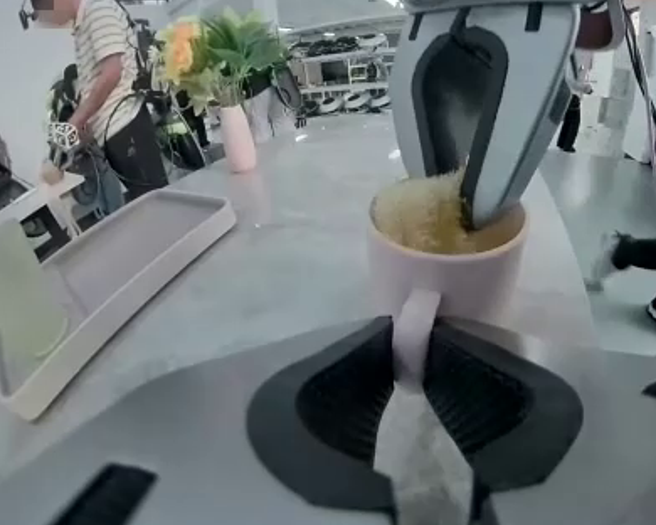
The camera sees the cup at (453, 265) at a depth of 3.3 inches.
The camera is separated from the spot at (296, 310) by 8.1 inches.
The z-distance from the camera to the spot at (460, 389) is 3.1 inches.
